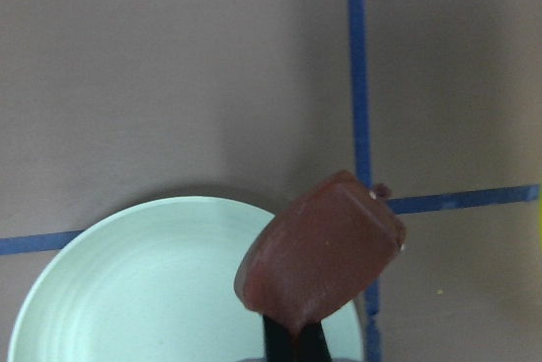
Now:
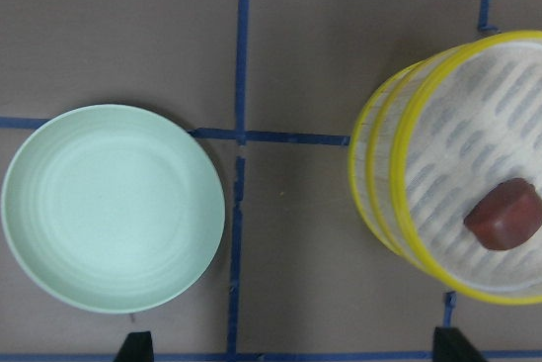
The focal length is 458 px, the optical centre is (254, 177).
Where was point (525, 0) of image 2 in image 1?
out of view
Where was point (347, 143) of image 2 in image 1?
[536, 197]
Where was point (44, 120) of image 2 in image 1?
[70, 234]
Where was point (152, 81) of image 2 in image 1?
[223, 150]
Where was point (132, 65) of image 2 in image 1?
[191, 130]
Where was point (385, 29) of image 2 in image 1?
out of view
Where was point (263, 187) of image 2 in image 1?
[412, 286]
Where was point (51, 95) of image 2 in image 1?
[74, 194]
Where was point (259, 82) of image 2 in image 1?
[385, 126]
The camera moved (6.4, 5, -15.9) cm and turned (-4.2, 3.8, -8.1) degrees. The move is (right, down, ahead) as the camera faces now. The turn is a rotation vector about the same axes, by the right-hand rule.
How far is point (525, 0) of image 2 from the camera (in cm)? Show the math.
Same point in image 1: out of view, so can't triangulate
Depth ≈ 46.9 cm
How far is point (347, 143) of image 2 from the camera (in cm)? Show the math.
Same point in image 1: (536, 197)
Lens distortion: small
Without the rotation = (536, 197) rotated by (4.2, -3.8, 8.1) degrees = (492, 199)
Disparity in x = 492 - 347 = 145 px
Pixels from centre = 492 - 254 = 238 px
Depth = (focal length · move right - pixels from centre · move ahead) / disparity = (458 · 6.4 - 238 · (-15.9)) / 145 = (2931.2 - (-3784.2)) / 145 = 6715.4 / 145 = 46.3 cm
